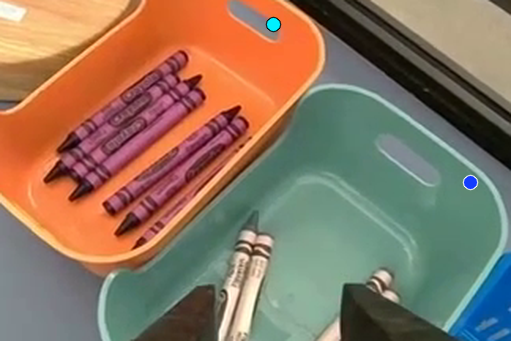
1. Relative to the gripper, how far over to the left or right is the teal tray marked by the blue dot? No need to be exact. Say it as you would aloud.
Right: ninety-one millimetres.
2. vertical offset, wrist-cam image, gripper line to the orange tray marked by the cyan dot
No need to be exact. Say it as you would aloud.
Up: sixty millimetres.
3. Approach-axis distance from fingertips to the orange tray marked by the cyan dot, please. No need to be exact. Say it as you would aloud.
One hundred seventy-seven millimetres.
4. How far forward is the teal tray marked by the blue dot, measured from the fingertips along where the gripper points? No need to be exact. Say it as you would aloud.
One hundred fourteen millimetres.
